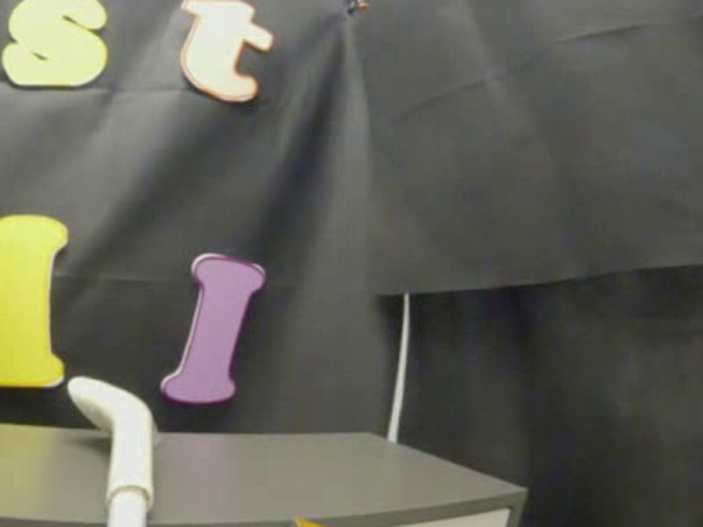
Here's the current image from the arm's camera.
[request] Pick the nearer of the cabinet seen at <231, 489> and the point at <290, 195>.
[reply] the cabinet seen at <231, 489>
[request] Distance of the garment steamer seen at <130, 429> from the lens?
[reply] 41.2 centimeters
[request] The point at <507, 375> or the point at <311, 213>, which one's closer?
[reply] the point at <507, 375>
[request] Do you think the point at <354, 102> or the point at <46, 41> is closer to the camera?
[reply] the point at <46, 41>
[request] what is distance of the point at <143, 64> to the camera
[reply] 93.8 centimeters
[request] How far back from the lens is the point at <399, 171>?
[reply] 107.1 centimeters
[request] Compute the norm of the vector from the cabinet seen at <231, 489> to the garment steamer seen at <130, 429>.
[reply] 10.2 centimeters
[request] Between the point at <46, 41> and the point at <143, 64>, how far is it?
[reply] 18.5 centimeters
